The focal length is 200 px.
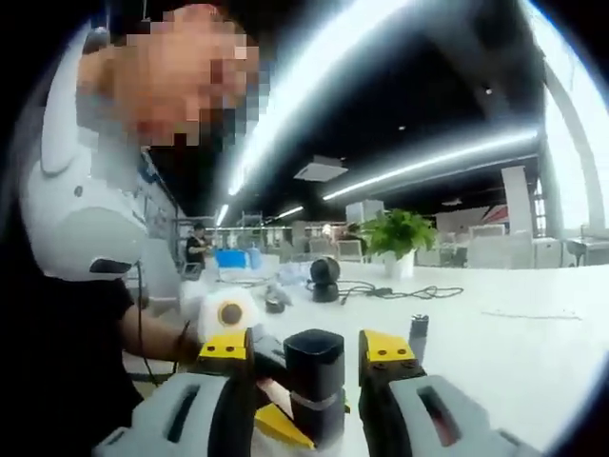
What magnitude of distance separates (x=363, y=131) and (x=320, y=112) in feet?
2.823

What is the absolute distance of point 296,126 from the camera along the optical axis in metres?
2.883

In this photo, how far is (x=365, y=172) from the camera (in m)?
4.478

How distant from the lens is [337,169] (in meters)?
4.144

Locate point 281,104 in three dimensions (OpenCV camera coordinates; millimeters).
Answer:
(-435, -1738, 2251)

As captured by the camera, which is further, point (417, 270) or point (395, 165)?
point (395, 165)

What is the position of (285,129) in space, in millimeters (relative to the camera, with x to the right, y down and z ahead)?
(-457, -1718, 2962)

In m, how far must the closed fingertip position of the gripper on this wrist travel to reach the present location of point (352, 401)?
0.146

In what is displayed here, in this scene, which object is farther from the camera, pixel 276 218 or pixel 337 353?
pixel 276 218

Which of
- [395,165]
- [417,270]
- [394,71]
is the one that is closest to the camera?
[417,270]

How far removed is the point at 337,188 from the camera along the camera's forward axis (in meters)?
5.225

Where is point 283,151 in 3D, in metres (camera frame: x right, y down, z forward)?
(-0.600, -1.620, 3.669)

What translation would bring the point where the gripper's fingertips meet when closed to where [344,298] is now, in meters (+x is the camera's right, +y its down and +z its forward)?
(0.087, 0.145, 0.486)

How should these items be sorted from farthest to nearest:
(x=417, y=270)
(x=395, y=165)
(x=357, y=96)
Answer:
(x=395, y=165), (x=357, y=96), (x=417, y=270)

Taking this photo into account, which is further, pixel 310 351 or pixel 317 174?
pixel 317 174

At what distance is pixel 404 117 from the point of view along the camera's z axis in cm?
247.4

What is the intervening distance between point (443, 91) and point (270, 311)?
3.040 metres

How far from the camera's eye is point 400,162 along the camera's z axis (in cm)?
383.5

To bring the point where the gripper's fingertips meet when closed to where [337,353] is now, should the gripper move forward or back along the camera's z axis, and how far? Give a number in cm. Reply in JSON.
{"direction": "back", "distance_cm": 3.6}

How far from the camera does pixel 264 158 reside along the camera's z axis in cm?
387.3

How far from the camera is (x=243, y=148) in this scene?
126.25 inches

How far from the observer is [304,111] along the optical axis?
2534mm

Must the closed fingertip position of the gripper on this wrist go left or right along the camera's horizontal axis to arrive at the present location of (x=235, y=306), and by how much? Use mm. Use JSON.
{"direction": "left", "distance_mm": 91}

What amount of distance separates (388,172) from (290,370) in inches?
183.25

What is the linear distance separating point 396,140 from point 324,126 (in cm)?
133.8

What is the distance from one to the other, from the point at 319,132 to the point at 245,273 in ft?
9.064

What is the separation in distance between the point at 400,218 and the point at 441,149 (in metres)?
3.496
